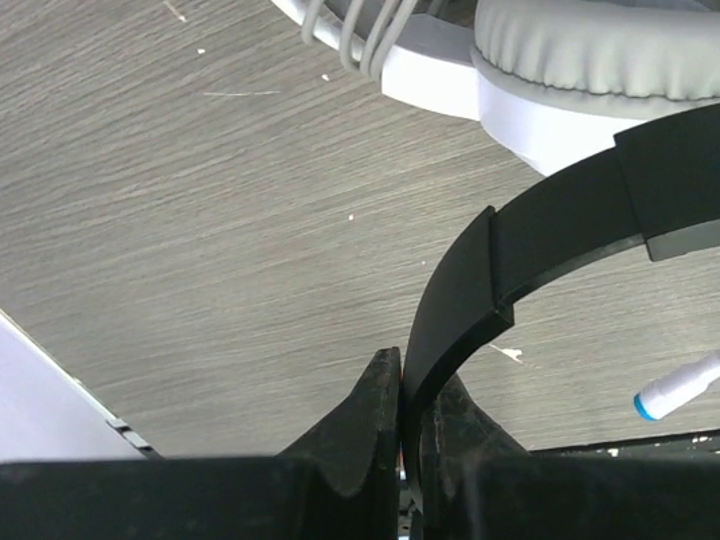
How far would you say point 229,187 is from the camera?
0.310 m

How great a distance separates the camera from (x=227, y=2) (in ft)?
0.818

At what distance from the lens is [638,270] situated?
0.937 feet

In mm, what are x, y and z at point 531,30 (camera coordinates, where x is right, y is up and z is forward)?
(45, 62, 149)

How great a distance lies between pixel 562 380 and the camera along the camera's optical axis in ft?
1.139

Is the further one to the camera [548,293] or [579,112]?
[548,293]

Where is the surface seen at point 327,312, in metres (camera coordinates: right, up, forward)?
(-0.019, -0.026, 0.353)

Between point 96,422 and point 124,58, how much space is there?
0.368m

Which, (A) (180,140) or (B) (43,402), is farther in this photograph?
(B) (43,402)

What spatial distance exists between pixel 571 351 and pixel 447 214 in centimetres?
11.7

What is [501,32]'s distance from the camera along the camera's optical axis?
0.522 feet

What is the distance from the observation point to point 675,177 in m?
0.075

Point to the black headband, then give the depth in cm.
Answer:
[683,182], 7.4 cm

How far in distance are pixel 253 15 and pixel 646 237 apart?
221 mm

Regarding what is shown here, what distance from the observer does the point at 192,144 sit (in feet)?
0.977

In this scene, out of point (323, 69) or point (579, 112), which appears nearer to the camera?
point (579, 112)

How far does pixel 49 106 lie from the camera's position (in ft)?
0.993
